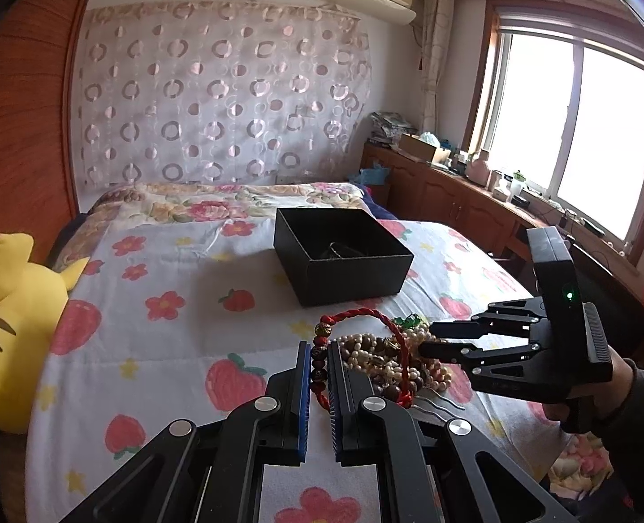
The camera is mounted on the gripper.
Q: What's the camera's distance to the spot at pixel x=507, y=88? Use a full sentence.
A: The spot at pixel x=507, y=88 is at a depth of 1.43 m.
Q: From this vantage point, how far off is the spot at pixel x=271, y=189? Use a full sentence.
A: The range from the camera to the spot at pixel x=271, y=189 is 1.39 m.
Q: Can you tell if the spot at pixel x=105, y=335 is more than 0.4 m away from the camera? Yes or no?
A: No.
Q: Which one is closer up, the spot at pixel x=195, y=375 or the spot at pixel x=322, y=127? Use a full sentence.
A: From the camera's viewpoint, the closer of the spot at pixel x=195, y=375 and the spot at pixel x=322, y=127 is the spot at pixel x=195, y=375.
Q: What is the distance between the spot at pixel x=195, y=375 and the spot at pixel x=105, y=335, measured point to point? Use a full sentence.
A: As the crow flies, the spot at pixel x=195, y=375 to the spot at pixel x=105, y=335 is 0.11 m.
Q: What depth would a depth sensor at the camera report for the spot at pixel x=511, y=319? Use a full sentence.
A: Judging by eye, the spot at pixel x=511, y=319 is 0.21 m from the camera.
